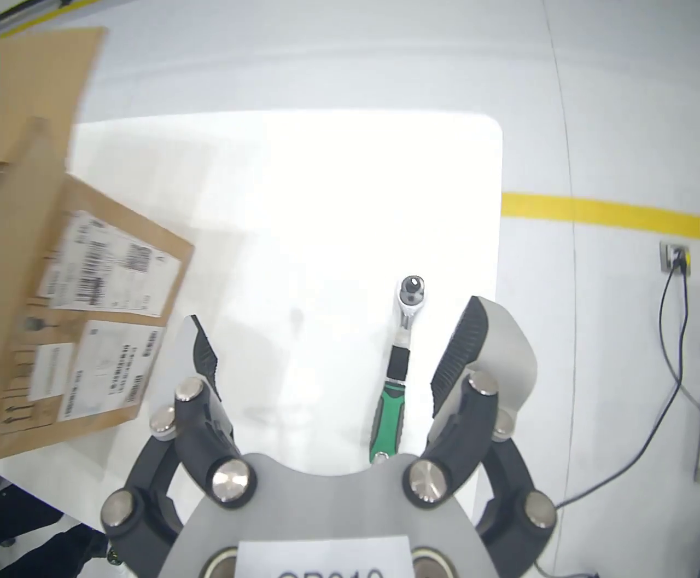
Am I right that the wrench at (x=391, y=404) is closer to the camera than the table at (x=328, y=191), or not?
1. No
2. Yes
2
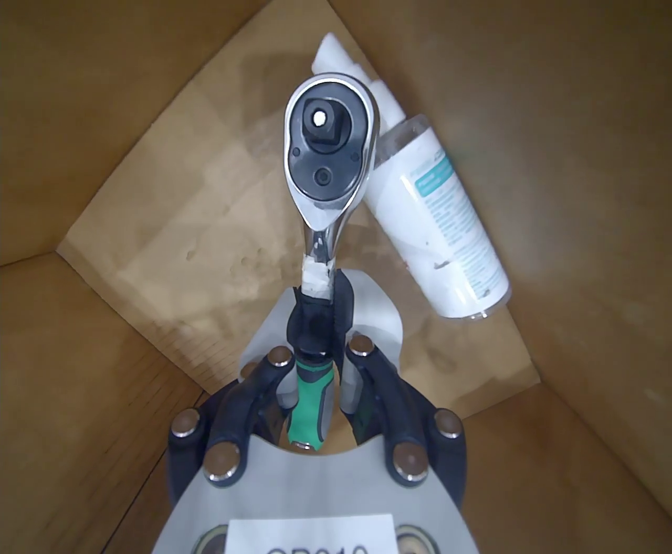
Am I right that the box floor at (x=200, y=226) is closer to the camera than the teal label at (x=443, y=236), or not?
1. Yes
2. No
2
